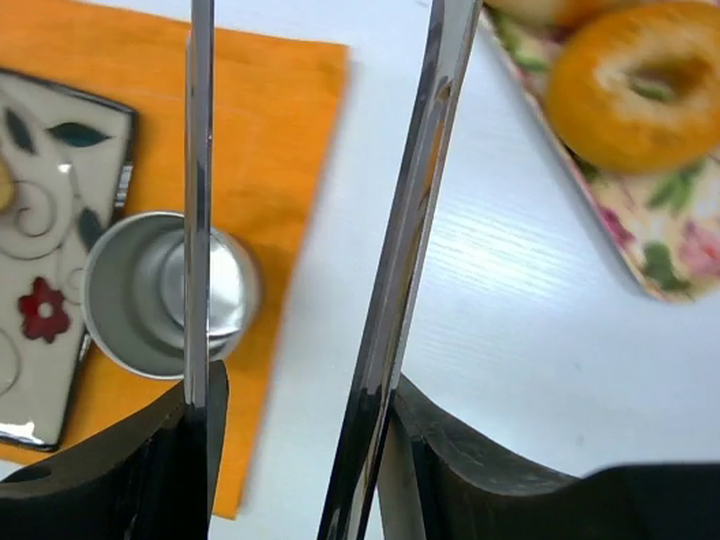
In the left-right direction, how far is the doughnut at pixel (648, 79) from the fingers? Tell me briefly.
Approximately 168 millimetres to the right.

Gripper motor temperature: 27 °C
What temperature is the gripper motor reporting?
The gripper motor is reporting 27 °C.

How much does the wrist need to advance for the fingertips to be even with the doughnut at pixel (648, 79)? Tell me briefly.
Estimated 168 millimetres.

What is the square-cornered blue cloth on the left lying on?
The cloth is orange, not blue; it's on a white surface.

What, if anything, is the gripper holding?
Nothing

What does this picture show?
A gripper's two shiny fingers reach over a white surface with a metal cup, an orange cloth, a decorated plate or tray, and ring-shaped bread on a floral tray.

